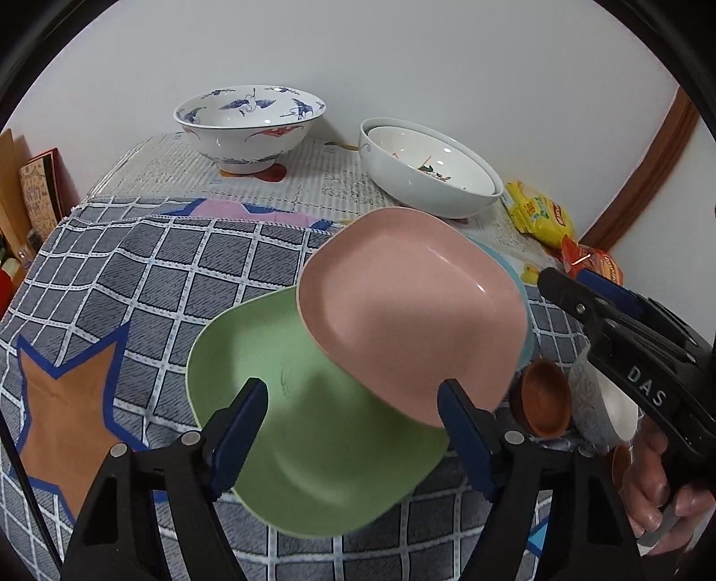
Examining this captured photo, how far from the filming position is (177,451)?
0.061m

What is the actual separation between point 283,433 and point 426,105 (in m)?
0.449

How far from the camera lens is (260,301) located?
6.51 inches

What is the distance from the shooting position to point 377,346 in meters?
0.169

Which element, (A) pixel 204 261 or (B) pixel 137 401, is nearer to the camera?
(B) pixel 137 401

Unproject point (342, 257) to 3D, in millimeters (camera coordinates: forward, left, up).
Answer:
(180, 7, 35)

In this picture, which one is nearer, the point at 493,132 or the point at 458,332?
the point at 458,332

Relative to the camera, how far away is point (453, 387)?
9.7cm

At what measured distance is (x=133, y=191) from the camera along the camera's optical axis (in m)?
0.222

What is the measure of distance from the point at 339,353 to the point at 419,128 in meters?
0.375

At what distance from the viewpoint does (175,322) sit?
0.169m

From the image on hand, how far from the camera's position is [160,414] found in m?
0.132

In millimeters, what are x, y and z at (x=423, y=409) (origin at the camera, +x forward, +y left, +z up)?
(140, -38, -54)

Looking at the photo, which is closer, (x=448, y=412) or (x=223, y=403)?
(x=448, y=412)

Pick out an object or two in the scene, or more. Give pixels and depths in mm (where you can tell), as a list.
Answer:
- green plate (313, 447): 149 mm
- white bowl (604, 402)
- small brown bowl (544, 398): 200 mm
- pink plate (416, 309): 181 mm

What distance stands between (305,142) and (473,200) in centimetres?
25.7

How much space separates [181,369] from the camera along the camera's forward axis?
155mm

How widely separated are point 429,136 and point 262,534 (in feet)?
1.595
